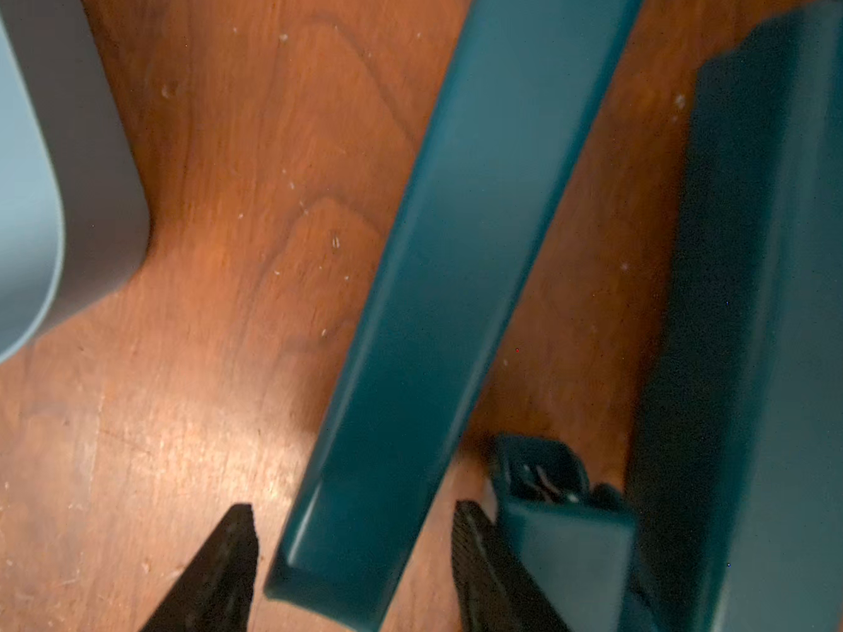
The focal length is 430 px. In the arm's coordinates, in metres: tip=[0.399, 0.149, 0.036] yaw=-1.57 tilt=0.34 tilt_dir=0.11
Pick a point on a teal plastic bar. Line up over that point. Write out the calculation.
Teal plastic bar: at (461, 246)
Where the gripper would land: (366, 534)
Error right in the picture: about 0.017 m
Error up in the picture: about 0.060 m
Picture right, in the arm's axes = (cos(yaw), sin(yaw)) = (cos(-1.57), sin(-1.57)) = (0.001, -1.000)
Picture up, in the arm's axes = (-sin(yaw), cos(yaw)) = (1.000, 0.001)
Move = error right * picture right + error up * picture up = 0.017 * (0.001, -1.000) + 0.060 * (1.000, 0.001) = (0.060, -0.017) m
Goal = tip + move = (0.399, 0.149) + (0.060, -0.017) = (0.459, 0.132) m
Distance to move = sqrt(0.060^2 + (-0.017)^2) = 0.062 m
Lined up already (within 0.02 m)? 0.062 >= 0.02, so no
